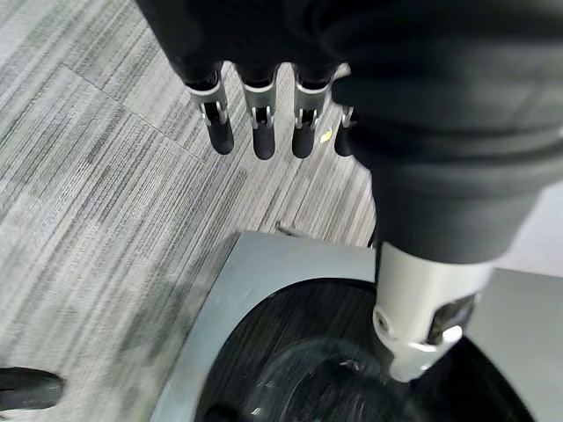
pixel x=388, y=227 depth from viewpoint: 7.4 cm.
pixel x=275, y=27 camera range: 6.6 cm.
pixel x=275, y=27 to pixel x=267, y=45 dist: 0.7 cm.
real distance pixel x=332, y=58 to pixel x=388, y=227: 4.5 cm.
pixel x=322, y=80 distance to camera: 12.8 cm.
pixel x=44, y=86 distance from viewpoint: 45.7 cm.
pixel x=267, y=45 z distance from camera: 7.3 cm.
Euclidean distance pixel x=433, y=109 to pixel x=322, y=80: 9.2 cm.
